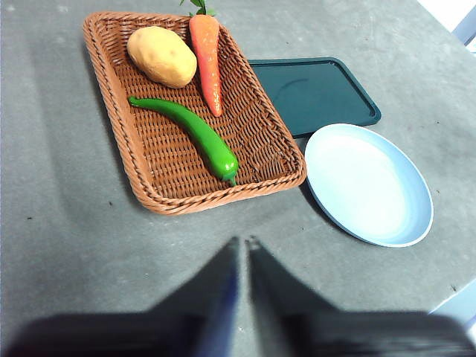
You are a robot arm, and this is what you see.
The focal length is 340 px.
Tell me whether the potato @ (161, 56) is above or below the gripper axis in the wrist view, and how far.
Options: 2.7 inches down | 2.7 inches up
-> 2.7 inches up
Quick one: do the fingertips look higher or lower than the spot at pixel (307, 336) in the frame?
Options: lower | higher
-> higher
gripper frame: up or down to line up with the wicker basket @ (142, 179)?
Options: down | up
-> down
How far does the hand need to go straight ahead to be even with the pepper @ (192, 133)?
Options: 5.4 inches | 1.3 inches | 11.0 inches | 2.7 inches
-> 11.0 inches
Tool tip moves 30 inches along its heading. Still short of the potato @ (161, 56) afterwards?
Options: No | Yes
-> No
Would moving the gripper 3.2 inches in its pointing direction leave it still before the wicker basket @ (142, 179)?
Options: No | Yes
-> Yes
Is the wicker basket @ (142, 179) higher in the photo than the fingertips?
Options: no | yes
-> yes
